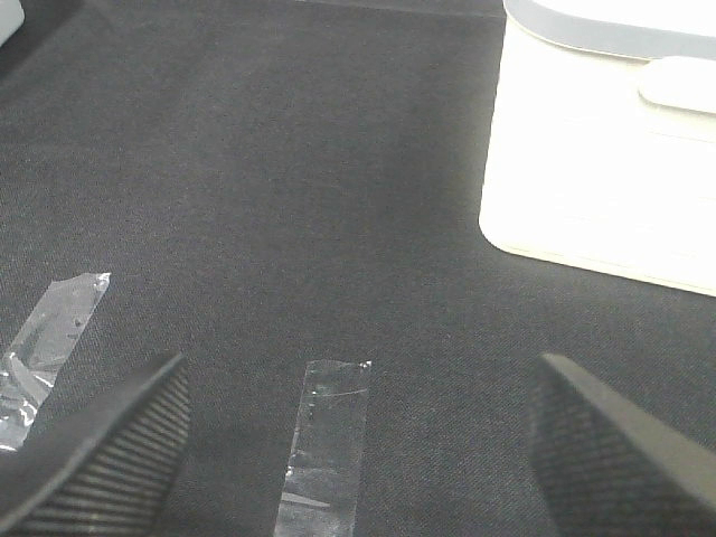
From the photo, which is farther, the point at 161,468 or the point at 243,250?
the point at 243,250

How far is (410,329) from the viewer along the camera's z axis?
1.334ft

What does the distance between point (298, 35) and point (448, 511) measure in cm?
53.9

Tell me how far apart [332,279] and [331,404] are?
103mm

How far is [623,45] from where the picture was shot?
0.971 ft

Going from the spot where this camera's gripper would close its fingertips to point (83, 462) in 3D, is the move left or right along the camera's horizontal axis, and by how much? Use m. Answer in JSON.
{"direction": "left", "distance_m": 0.037}

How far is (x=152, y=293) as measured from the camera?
0.423m

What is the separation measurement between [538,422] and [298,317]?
0.308 metres

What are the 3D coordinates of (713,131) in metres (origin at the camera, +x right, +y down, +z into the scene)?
(0.201, -0.067, 0.320)

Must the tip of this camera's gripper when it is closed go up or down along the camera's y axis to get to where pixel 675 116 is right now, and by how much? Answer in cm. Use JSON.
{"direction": "up", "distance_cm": 10.6}

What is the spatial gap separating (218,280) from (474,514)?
0.793 ft

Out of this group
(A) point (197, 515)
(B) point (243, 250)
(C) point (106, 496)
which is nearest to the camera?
(C) point (106, 496)

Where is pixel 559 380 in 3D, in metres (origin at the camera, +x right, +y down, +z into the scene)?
(0.038, 0.025, 0.105)

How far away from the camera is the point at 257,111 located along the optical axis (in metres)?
0.568

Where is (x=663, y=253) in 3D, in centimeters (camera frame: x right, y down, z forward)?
(22.0, 0.3, 40.7)

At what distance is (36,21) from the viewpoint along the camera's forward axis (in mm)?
672

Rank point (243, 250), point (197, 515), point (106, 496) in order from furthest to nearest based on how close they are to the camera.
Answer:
point (243, 250) → point (197, 515) → point (106, 496)

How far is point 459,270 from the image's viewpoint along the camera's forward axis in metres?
0.442

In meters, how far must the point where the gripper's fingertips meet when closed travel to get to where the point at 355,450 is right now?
0.248

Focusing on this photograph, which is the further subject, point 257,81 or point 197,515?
point 257,81

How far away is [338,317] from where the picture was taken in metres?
0.412

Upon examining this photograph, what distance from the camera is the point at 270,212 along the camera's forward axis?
0.479 metres

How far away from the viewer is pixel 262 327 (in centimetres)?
40.6

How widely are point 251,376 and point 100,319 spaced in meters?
0.122

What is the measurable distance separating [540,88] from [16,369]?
0.385m

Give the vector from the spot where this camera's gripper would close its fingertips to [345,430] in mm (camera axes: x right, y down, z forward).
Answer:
(-9, 84, 238)

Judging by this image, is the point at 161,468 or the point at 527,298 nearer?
the point at 161,468
